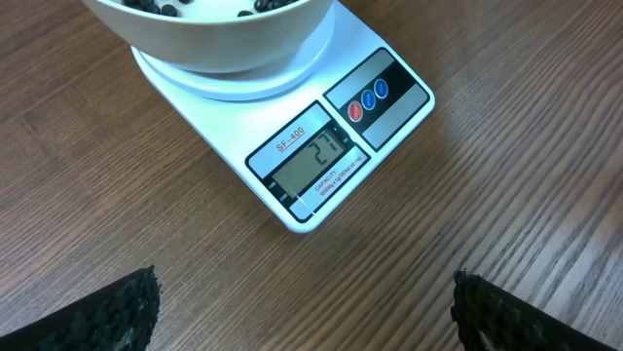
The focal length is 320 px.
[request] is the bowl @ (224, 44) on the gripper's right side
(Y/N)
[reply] N
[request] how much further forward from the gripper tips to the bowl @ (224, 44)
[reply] 8.9 centimeters
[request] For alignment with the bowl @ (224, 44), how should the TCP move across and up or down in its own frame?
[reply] left by 4.0 centimeters; up by 6.3 centimeters
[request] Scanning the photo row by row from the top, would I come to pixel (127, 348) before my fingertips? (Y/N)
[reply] N
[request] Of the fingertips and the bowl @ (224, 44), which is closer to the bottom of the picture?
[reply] the fingertips
